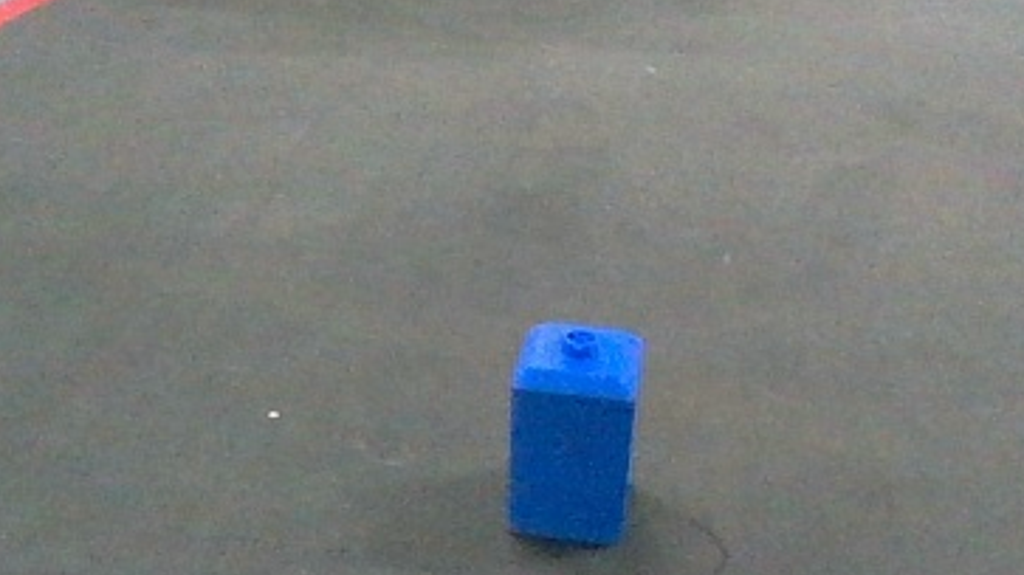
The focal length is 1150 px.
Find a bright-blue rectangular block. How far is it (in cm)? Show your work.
Location: (576, 438)
Edges: (559, 543), (582, 325)
Size in pixels = sqrt((582 - 559)^2 + (543 - 325)^2) = 219 px
Physical size: about 8.5 cm
Depth = focal length * physical size / size in pixels = 1150 * 8.5 / 219 = 44.6 cm
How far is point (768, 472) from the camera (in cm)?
48.8
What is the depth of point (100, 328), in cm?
57.6
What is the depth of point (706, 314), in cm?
61.7
